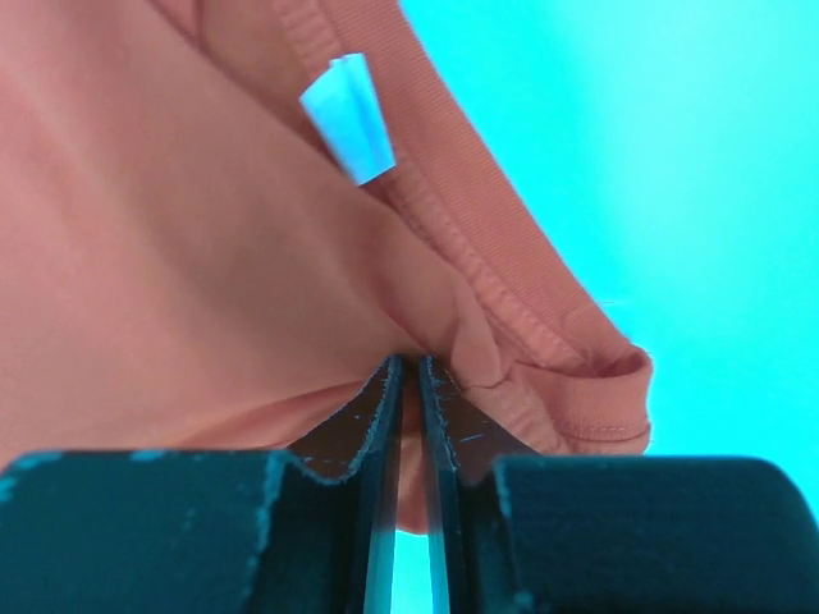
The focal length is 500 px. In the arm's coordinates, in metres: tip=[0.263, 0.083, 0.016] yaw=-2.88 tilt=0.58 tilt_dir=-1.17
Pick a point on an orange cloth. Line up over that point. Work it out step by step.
Orange cloth: pixel (206, 288)
Where the gripper would land: (411, 366)
Gap right in the picture ~ -0.059 m
Gap up in the picture ~ 0.025 m
Picture right, in the arm's axes = (cos(yaw), sin(yaw)) = (cos(-2.88), sin(-2.88)) = (-0.966, -0.259)
Picture up, in the arm's axes = (-sin(yaw), cos(yaw)) = (0.259, -0.966)
Move = gap right * picture right + gap up * picture up = -0.059 * (-0.966, -0.259) + 0.025 * (0.259, -0.966) = (0.063, -0.009) m
Target = tip + move = (0.263, 0.083) + (0.063, -0.009) = (0.326, 0.074) m
Length of the move = sqrt(0.063**2 + (-0.009)**2) = 0.064 m
Lined up to begin with (within 0.02 m)? 0.064 >= 0.02, so no
